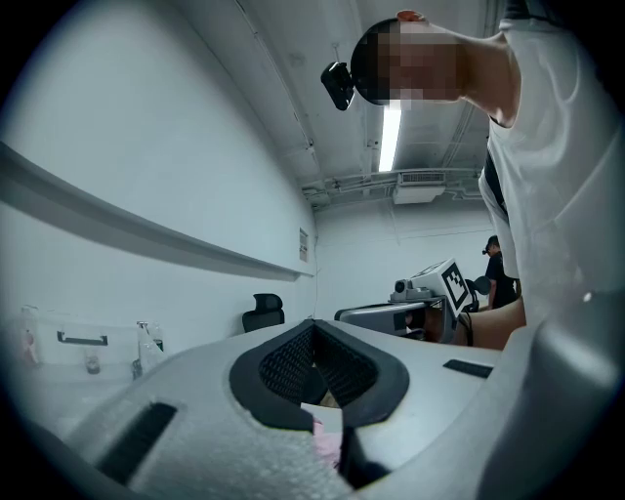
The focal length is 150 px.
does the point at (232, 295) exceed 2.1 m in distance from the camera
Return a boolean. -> false
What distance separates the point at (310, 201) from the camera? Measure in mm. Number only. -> 2773
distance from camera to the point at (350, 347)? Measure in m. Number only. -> 0.07
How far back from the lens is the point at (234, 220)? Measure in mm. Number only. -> 1036
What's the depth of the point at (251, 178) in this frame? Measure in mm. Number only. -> 1238
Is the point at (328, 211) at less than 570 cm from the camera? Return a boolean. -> true
